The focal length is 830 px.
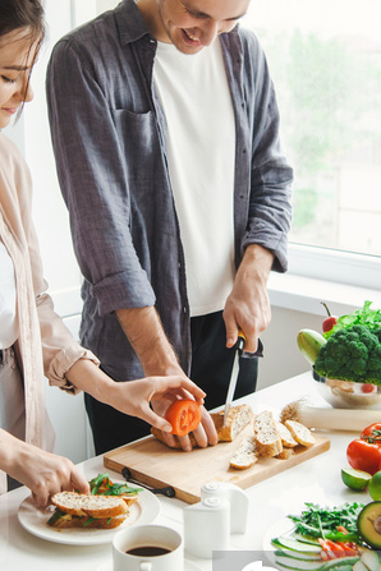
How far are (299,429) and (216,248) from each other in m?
0.52

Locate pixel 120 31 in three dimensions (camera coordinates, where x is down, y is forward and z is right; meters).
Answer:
(-0.56, 1.80, -0.15)

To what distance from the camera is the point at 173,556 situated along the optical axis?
1091mm

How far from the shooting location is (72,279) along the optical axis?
9.12 ft

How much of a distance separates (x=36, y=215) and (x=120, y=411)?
3.55 ft

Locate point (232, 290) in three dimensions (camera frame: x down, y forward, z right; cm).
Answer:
(1, 196, 10)

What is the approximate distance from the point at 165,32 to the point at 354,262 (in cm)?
122

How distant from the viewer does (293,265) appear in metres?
2.96

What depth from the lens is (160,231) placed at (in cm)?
187

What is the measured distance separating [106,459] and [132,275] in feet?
1.26

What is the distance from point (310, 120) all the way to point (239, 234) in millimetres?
987

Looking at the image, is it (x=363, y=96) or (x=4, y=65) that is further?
(x=363, y=96)

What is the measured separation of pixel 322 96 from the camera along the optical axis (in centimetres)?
282

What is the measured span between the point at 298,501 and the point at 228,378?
2.18ft

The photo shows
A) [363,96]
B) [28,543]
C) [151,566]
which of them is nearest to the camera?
[151,566]

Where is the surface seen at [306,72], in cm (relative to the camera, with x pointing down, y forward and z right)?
(-74, 284, 40)

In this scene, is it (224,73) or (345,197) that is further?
(345,197)

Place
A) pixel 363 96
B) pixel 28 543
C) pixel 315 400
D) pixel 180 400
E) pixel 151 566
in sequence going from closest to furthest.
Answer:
pixel 151 566 → pixel 28 543 → pixel 180 400 → pixel 315 400 → pixel 363 96

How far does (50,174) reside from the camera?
8.69 feet

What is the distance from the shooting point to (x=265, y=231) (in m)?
2.01

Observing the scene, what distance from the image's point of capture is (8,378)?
5.29 ft

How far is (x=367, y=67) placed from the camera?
2669 millimetres
